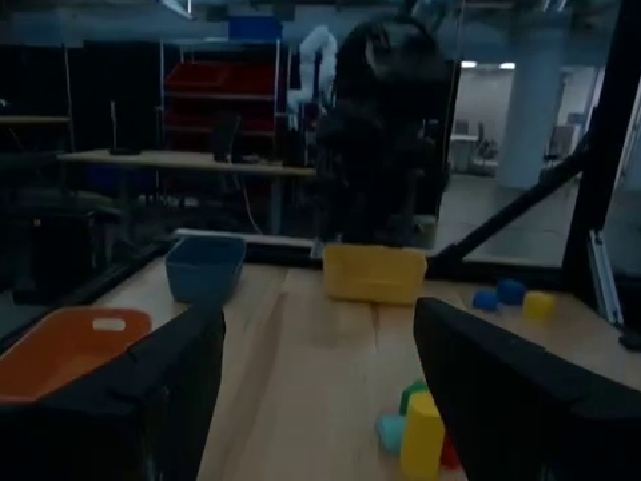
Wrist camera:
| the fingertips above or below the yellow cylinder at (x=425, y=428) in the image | above |
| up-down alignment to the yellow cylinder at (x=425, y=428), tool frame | 17.3 cm down |
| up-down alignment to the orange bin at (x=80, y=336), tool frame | 18.4 cm down |
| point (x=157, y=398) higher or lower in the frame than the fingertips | lower |
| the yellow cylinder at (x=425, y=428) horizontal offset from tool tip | 8.8 cm right |
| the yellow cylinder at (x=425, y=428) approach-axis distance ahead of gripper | 14.9 cm |
